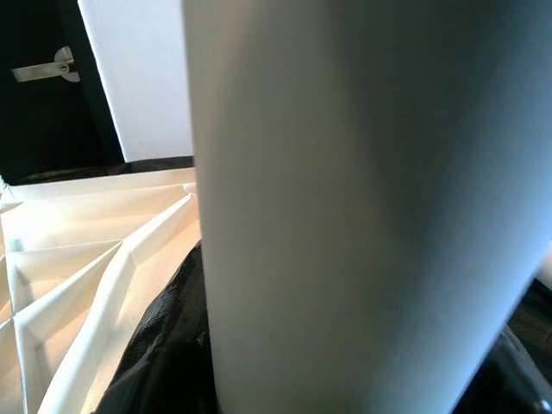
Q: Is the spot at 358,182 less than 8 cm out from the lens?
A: Yep
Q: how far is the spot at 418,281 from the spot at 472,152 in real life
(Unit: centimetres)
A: About 1.9 cm
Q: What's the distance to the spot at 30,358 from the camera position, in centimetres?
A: About 21.8 cm
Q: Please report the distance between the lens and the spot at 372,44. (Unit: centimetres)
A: About 4.0 cm
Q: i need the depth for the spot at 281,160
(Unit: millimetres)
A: About 47 mm
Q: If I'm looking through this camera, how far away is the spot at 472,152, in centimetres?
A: About 4.3 cm
